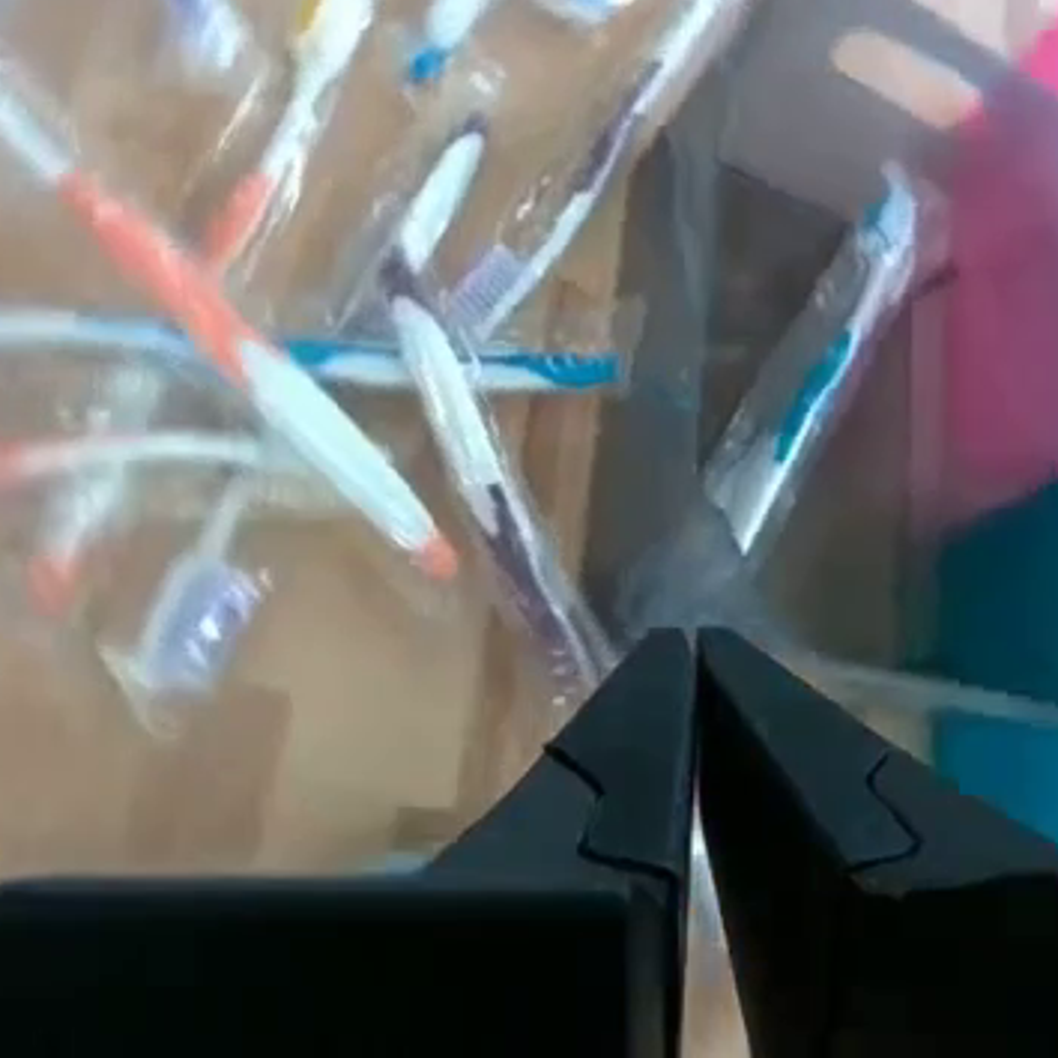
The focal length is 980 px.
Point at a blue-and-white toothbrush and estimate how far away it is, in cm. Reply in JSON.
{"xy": [787, 416], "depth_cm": 28.6}
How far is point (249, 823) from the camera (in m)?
0.213
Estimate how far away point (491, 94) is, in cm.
28.8
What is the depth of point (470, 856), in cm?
6.0
